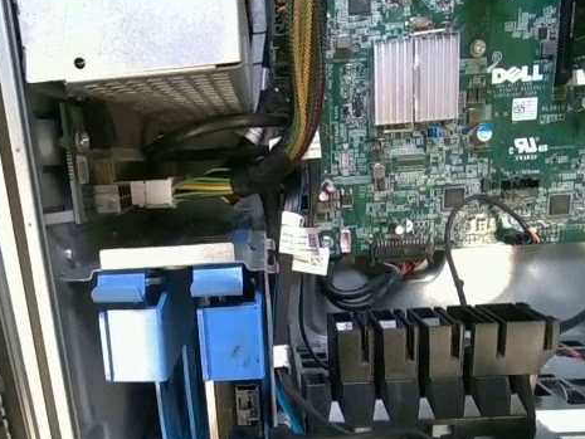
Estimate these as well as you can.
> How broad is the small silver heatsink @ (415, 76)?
Roughly 1.7 inches.
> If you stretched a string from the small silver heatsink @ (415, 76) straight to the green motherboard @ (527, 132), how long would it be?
Best guess: 2.8 inches.
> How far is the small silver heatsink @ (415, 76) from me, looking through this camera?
10.3 inches from the camera.
